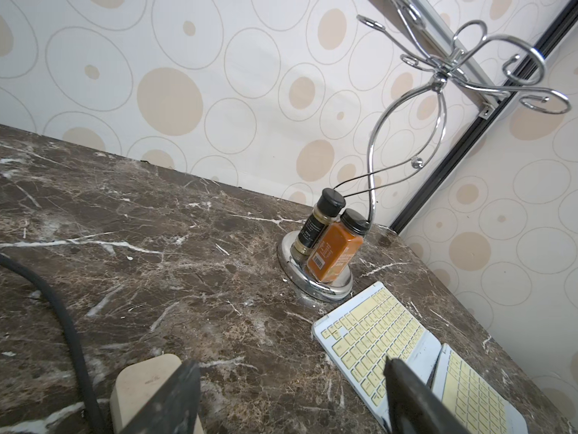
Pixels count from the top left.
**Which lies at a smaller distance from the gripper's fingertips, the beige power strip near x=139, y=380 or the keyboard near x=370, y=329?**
The beige power strip

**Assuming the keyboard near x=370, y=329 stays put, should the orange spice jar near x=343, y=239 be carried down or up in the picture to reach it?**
Down

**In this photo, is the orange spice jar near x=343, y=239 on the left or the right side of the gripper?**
Right

